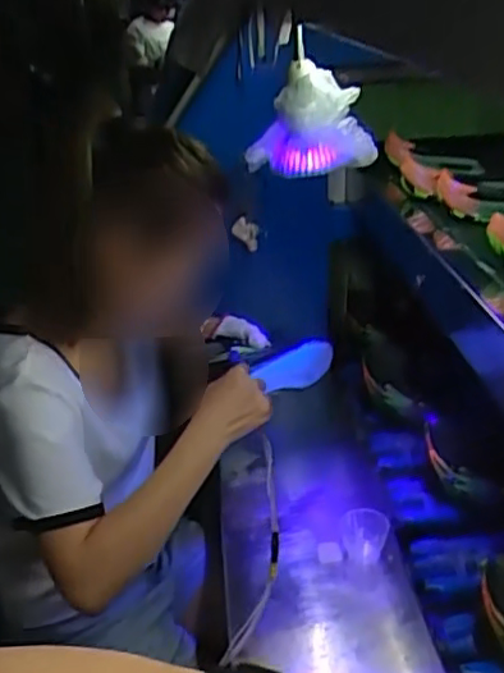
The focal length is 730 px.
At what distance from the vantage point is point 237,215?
1.127 metres

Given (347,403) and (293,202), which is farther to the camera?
(347,403)

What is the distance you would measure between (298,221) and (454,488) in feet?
1.584

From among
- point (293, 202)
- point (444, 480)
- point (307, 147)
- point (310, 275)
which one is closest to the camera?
point (307, 147)

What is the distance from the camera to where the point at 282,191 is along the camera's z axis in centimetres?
110.7

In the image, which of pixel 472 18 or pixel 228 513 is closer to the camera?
pixel 472 18

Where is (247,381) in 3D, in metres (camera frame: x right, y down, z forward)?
(-0.005, 0.051, 0.815)

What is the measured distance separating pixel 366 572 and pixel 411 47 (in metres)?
0.631

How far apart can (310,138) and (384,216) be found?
46.6 centimetres

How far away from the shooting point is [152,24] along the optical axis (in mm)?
1971

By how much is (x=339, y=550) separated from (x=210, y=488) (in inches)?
18.15

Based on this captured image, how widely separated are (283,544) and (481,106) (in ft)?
2.215

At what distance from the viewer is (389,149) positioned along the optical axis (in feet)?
3.346

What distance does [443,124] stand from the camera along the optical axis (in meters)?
1.060

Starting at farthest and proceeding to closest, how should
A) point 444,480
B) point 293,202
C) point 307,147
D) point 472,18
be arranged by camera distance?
point 293,202 → point 444,480 → point 472,18 → point 307,147

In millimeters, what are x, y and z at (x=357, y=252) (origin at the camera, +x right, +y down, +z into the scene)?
(179, -141, 1239)

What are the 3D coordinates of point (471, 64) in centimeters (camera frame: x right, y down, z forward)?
(28.4, -35.1, 95.4)

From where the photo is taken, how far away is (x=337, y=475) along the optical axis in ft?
3.966

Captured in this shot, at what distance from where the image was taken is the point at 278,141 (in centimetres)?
76.5

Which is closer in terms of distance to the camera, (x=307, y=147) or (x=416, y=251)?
(x=307, y=147)

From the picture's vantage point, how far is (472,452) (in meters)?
0.993

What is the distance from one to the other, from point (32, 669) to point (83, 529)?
501mm

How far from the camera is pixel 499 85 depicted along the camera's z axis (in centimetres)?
102.1
